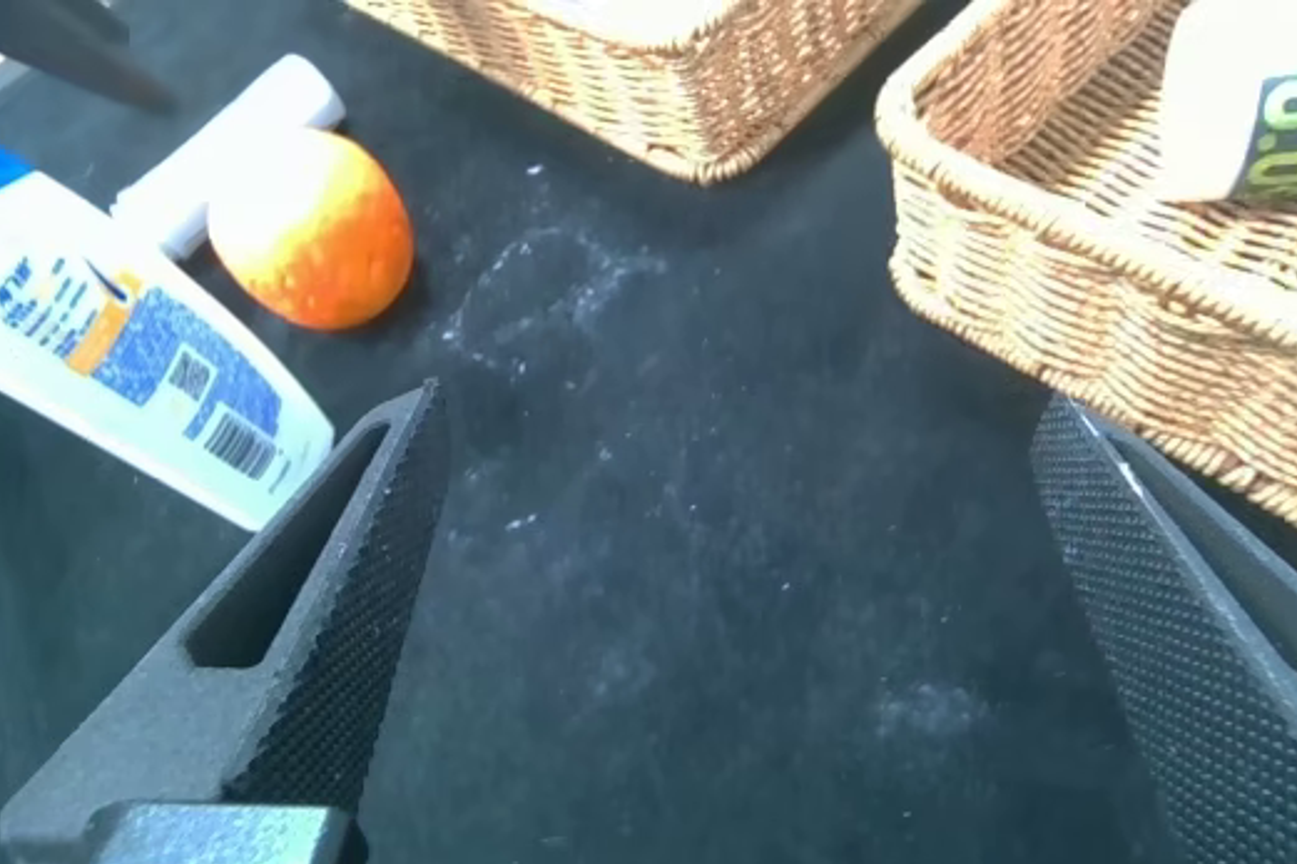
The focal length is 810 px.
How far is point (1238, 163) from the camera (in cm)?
22.5
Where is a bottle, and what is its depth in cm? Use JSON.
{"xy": [36, 297], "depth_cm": 21.5}
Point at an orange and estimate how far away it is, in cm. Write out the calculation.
Location: (314, 245)
Edge pixels: (252, 294), (380, 165)
Size in the image = √((380 − 252)² + (294 − 165)²) = 182 px
True size ≈ 7.1 cm
Depth = focal length × true size ÷ size in the image = 810 × 7.1 ÷ 182 = 31.6 cm
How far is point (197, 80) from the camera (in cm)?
51.5
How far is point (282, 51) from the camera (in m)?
0.51
